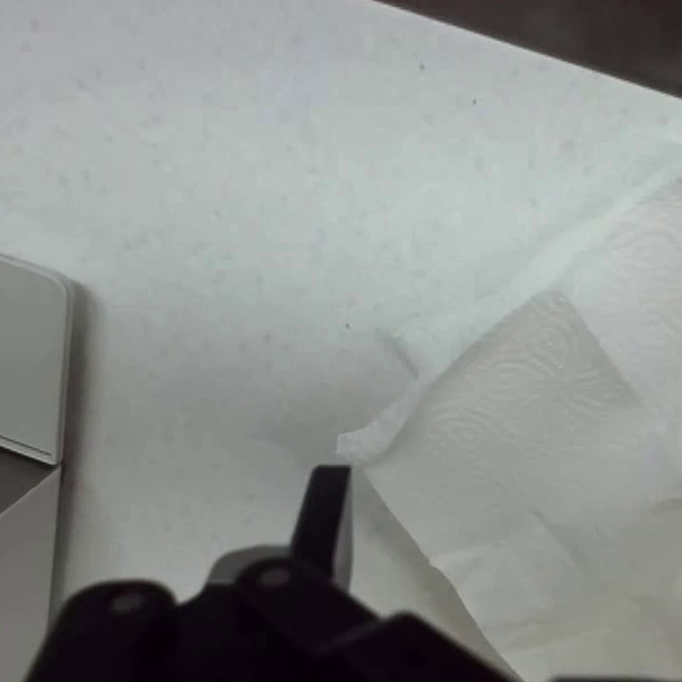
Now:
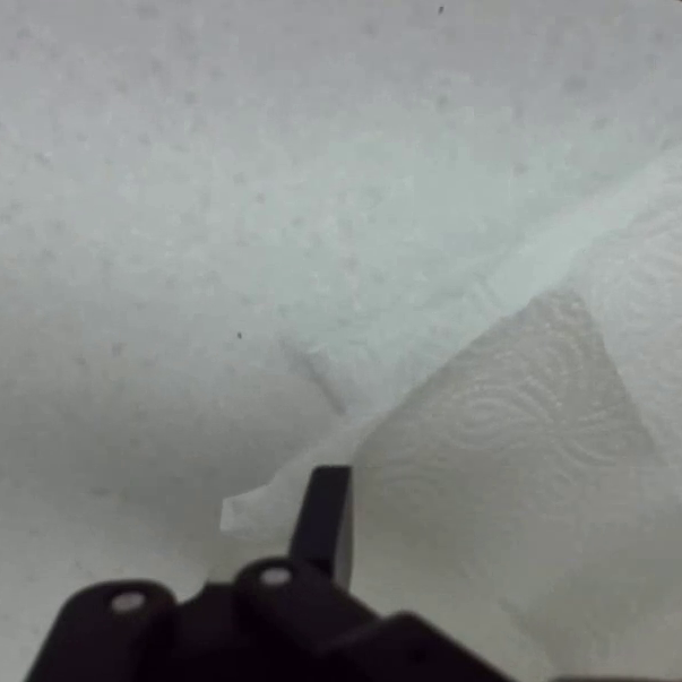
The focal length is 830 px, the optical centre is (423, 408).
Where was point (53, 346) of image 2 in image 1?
[225, 336]
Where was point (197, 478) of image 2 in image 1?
[321, 426]
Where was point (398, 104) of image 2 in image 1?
[447, 167]
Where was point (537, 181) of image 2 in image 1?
[544, 213]
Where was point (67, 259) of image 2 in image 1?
[234, 278]
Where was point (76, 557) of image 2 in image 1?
[240, 483]
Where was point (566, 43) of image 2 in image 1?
[557, 121]
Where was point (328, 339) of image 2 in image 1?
[407, 326]
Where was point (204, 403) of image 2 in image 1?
[324, 372]
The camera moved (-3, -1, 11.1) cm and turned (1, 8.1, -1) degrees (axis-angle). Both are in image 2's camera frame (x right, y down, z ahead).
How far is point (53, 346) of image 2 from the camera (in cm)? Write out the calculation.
Match in image 1: (225, 336)
Lens distortion: small
Corrected for the turn = (225, 336) rotated by (-1, -8.1, 1) degrees = (97, 343)
Shift in x = 97 - 53 = 44 px
Pixels from centre = 97 - 423 = -326 px
Depth = (focal length * move right - pixels from centre * move ahead) / shift = (830 * (-3) - (-326) * 11.1) / 44 = (-2490 - (-3618.6)) / 44 = 1128.6 / 44 = 25.6 cm
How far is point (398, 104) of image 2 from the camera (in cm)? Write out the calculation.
Match in image 1: (447, 167)
Lens distortion: small
Corrected for the turn = (447, 167) rotated by (-1, -8.1, 1) degrees = (334, 181)
Shift in y = 181 - 104 = 77 px
Pixels from centre = 181 - 408 = -227 px
Depth = (focal length * move down - pixels from centre * move ahead) / shift = (830 * (-1) - (-227) * 11.1) / 77 = (-830 - (-2519.7)) / 77 = 1689.7 / 77 = 21.9 cm
